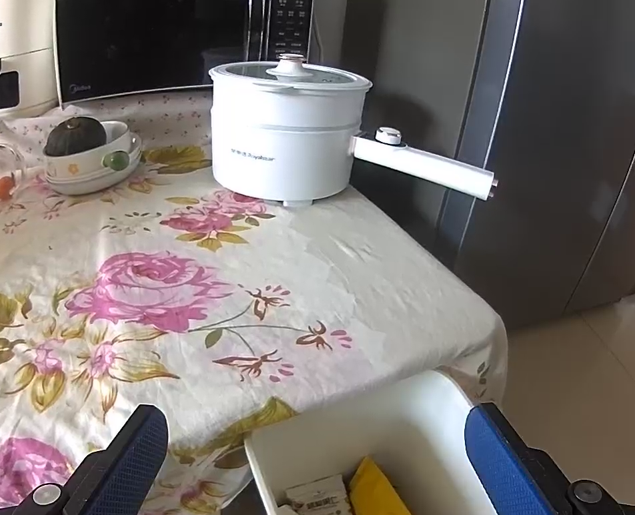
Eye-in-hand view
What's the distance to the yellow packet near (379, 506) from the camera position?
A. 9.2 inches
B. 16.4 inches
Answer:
B
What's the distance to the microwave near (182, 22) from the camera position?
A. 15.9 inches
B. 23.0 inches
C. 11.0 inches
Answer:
B
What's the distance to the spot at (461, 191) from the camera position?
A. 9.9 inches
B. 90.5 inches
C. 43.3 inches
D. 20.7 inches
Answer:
D
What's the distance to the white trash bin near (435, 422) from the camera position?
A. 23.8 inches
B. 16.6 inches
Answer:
B
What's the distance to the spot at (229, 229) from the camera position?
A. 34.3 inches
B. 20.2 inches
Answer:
B
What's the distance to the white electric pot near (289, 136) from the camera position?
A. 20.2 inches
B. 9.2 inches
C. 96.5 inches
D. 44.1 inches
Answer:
A
